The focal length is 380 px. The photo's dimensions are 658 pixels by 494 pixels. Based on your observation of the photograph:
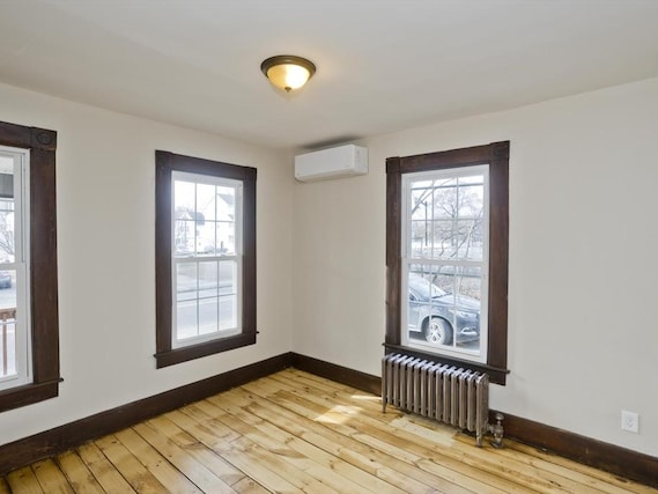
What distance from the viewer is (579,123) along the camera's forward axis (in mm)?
2659

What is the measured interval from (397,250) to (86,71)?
2.73 metres

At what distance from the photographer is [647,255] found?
2.43 meters

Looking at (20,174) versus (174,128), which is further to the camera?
(174,128)

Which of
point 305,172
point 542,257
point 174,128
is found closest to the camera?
point 542,257

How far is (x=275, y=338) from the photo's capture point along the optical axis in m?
4.39

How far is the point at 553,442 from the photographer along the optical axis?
2.75m

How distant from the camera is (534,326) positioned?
113 inches

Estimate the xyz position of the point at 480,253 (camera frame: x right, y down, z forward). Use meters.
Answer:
(1.25, 0.06, 3.14)

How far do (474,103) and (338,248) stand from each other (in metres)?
1.92

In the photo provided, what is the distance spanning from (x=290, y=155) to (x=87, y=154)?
2.14 metres

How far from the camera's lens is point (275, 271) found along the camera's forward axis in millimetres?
4385

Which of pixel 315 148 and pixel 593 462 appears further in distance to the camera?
pixel 315 148

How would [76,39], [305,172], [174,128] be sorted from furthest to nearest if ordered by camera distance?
[305,172], [174,128], [76,39]

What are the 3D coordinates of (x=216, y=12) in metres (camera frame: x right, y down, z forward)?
(-0.50, -1.05, 1.68)

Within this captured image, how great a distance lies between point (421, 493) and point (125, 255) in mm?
2766

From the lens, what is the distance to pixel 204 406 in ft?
11.4

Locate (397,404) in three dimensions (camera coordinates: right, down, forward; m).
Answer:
(0.60, 1.38, 3.32)

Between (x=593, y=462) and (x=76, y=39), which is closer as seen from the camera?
(x=76, y=39)

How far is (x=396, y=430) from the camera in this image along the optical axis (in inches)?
121

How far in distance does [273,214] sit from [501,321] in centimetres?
258

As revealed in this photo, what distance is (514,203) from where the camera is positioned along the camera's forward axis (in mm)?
2939

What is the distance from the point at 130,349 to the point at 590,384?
138 inches
